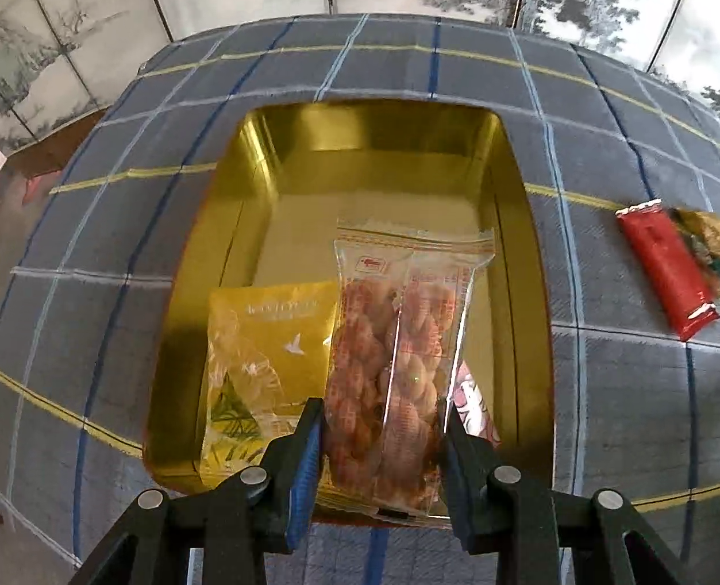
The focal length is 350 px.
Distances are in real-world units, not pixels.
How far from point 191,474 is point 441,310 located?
5.69 inches

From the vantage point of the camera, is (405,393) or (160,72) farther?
(160,72)

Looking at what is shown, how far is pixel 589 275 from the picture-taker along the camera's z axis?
0.655 feet

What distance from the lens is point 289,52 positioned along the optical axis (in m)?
0.354

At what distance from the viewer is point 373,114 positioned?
8.77 inches

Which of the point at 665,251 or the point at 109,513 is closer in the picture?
the point at 109,513

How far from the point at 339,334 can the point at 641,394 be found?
0.637 feet

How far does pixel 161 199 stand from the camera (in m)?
0.257

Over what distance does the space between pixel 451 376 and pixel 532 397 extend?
7.6 centimetres

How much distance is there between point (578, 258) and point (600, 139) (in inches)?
6.37

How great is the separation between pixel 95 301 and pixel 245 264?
0.135 metres

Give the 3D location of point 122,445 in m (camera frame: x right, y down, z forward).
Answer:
(-0.153, 0.092, 0.172)

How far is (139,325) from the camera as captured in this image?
207 mm

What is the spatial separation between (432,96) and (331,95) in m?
0.094

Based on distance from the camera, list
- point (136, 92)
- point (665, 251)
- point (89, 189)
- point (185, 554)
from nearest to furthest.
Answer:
1. point (185, 554)
2. point (665, 251)
3. point (89, 189)
4. point (136, 92)

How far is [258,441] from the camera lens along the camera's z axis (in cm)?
13.3

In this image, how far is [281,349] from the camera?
0.142 m

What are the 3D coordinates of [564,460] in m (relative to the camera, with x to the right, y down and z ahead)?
(0.110, 0.090, 0.153)

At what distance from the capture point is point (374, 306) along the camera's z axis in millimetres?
106

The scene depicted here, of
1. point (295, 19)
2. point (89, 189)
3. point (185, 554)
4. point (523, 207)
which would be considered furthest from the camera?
point (295, 19)

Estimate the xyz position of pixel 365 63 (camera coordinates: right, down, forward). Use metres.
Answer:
(0.002, -0.248, 0.325)

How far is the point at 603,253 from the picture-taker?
206 mm

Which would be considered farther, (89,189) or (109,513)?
(89,189)
